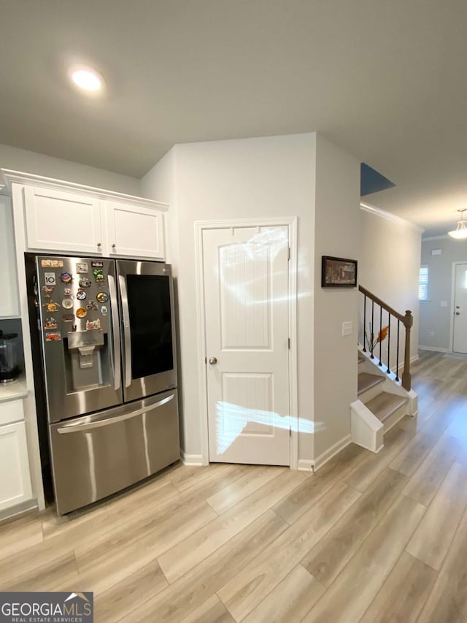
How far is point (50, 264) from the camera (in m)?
1.64
